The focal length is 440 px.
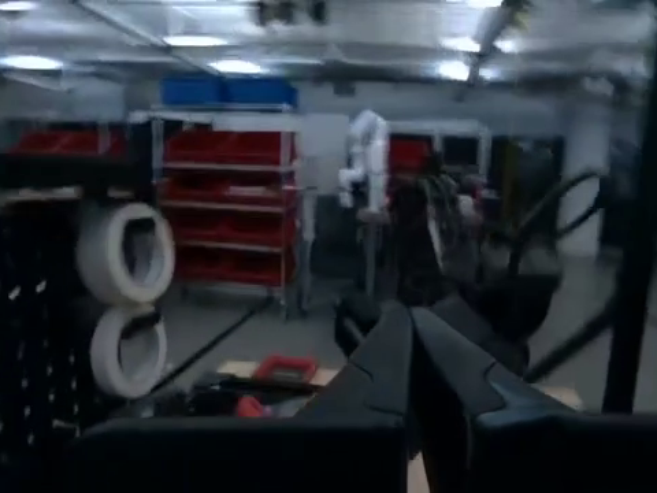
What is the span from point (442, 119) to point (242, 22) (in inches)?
75.18

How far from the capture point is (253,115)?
3.90 meters

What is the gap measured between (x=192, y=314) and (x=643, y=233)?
350.0 cm

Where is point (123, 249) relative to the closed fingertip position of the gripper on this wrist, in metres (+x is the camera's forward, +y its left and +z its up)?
(0.413, 0.249, 0.016)

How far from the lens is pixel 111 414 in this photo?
20.76 inches

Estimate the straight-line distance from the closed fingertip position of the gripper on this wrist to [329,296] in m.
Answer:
3.73

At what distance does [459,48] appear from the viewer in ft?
12.17

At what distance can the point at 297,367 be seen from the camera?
0.94 metres

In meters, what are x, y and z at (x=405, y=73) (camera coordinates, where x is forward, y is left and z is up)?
(4.117, -0.731, 1.627)

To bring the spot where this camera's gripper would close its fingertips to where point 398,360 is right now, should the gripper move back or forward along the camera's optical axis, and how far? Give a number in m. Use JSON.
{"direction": "back", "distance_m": 0.034}

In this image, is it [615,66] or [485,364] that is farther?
[615,66]

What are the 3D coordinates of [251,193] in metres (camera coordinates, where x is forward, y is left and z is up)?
(3.686, 0.618, 0.427)

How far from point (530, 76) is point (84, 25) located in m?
3.84

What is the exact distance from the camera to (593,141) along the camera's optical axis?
3976 millimetres

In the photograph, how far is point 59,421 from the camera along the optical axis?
537 millimetres

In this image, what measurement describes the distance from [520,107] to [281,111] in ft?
7.32

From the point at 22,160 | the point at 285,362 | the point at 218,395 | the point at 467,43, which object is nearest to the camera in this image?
the point at 22,160

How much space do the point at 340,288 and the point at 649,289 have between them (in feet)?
10.53

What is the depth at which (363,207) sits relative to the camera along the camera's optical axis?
2.77m

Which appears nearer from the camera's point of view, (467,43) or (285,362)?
(285,362)

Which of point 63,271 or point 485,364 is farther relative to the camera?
point 63,271

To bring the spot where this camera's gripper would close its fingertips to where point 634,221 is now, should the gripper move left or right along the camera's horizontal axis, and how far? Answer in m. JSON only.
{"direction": "right", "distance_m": 0.429}

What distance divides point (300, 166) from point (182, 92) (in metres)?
1.20

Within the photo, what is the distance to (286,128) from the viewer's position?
3.86 metres

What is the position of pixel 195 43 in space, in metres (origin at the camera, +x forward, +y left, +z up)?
(3.798, 1.097, 1.687)

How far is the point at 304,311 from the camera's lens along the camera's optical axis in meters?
3.82

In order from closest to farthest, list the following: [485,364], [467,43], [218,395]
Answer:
[485,364] < [218,395] < [467,43]
